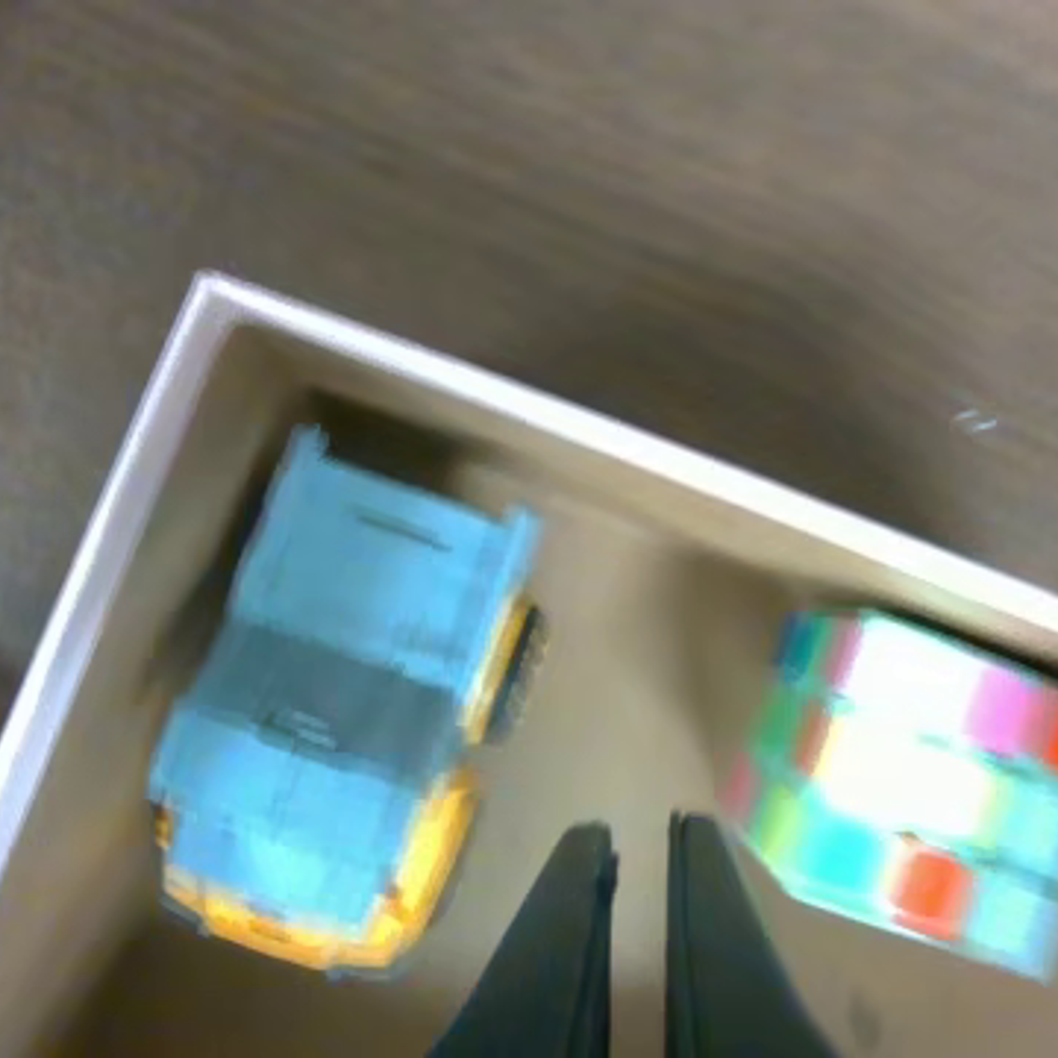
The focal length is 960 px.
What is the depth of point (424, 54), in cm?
24.8
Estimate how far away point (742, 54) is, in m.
0.256
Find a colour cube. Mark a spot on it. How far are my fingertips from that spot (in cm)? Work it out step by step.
Where the fingertips would meet: pixel (609, 875), depth ≈ 9.5 cm
Colour cube: pixel (918, 792), depth ≈ 18.7 cm
Forward = object depth − fingertip depth = 18.7 − 9.5 = 9.2 cm
Right of the fingertips ≈ 6.0 cm
Down from the fingertips ≈ 1.8 cm
Straight-line distance = √(forward² + right² + down²) = √(9.2² + 6.0² + 1.8²) = 11.1 cm
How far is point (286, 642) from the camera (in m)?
0.171
